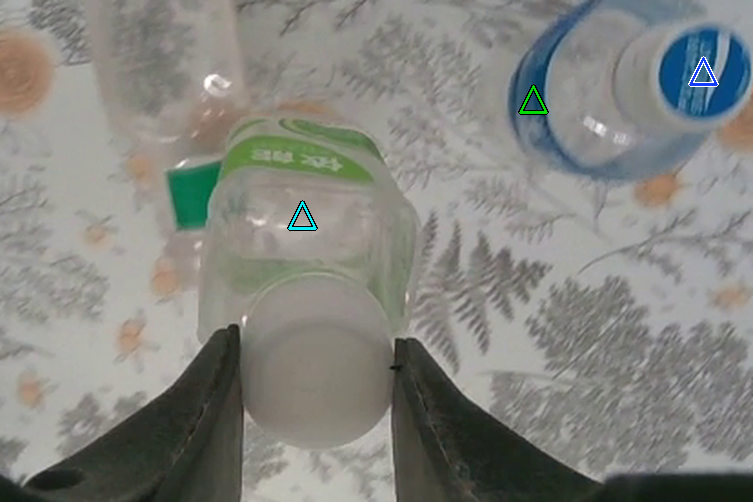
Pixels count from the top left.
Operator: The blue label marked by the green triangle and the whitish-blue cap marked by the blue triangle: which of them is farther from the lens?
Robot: The blue label is further.
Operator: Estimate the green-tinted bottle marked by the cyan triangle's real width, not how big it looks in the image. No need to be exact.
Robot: I'd say 5 centimeters.
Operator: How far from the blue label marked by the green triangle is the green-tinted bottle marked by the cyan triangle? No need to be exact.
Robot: It's about 11 centimeters.
